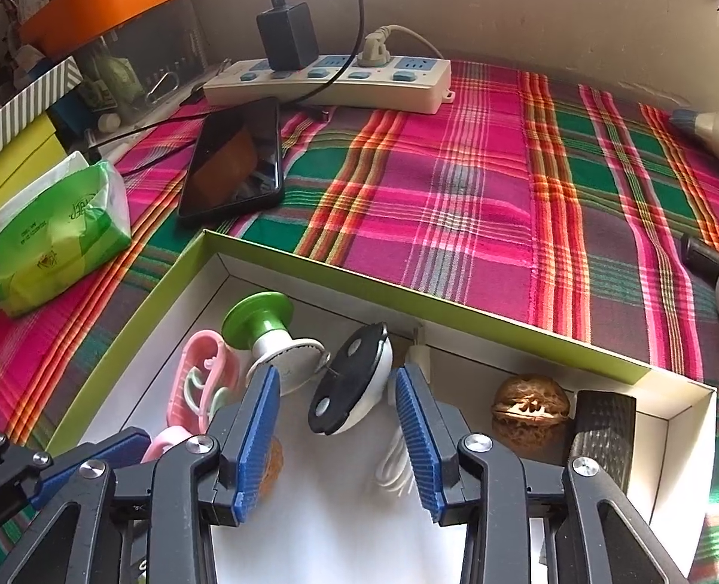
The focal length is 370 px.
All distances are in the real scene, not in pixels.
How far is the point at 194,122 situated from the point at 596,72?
0.459m

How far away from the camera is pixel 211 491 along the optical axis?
67 mm

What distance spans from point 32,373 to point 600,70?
0.604 meters

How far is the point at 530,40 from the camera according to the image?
0.313m

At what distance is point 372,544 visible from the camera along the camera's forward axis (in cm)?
11.2

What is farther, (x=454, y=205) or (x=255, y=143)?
(x=255, y=143)

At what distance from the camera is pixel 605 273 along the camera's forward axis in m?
0.167

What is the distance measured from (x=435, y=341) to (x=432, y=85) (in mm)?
214

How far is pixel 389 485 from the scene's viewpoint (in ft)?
0.401

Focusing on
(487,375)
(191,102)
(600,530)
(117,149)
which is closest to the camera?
(600,530)

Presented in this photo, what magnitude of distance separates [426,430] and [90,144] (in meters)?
0.497

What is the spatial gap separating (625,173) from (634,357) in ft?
0.520

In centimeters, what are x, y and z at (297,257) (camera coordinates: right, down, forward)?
(-2.5, -1.4, 14.8)

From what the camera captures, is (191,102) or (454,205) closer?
(454,205)

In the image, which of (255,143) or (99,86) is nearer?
(255,143)

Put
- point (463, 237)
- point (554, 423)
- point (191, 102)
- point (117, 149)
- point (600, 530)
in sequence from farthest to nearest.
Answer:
point (191, 102) > point (117, 149) > point (463, 237) > point (554, 423) > point (600, 530)

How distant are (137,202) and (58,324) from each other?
11.9 cm

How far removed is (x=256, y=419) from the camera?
0.299 ft

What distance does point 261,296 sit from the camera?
0.467ft

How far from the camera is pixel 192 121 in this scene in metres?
0.337

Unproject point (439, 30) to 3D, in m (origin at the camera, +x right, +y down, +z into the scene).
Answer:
(0.100, -0.304, 0.346)

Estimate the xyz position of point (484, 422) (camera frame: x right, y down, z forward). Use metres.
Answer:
(0.050, 0.051, 0.133)

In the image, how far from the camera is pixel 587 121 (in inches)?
10.18
